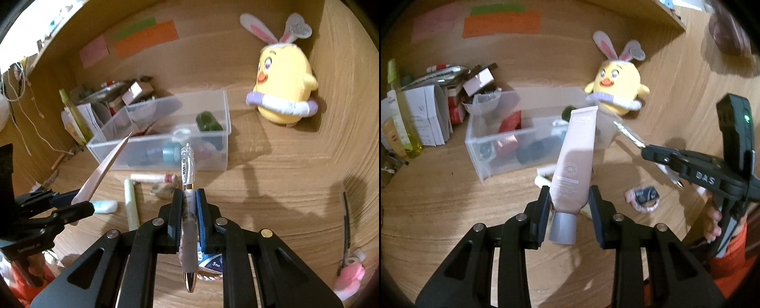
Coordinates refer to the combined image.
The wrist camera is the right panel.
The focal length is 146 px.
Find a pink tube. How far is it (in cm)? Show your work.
Position in the image: (575, 161)
Edges: (554, 171), (591, 176)
Size in the image = sqrt((591 - 554)^2 + (176 - 171)^2) = 37 px
True size: about 3.2 cm
Distance = focal length * true size / size in the image = 146 * 3.2 / 37 = 12.6 cm
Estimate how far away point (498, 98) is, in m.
0.268
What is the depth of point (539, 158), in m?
0.230
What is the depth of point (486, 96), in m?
0.252
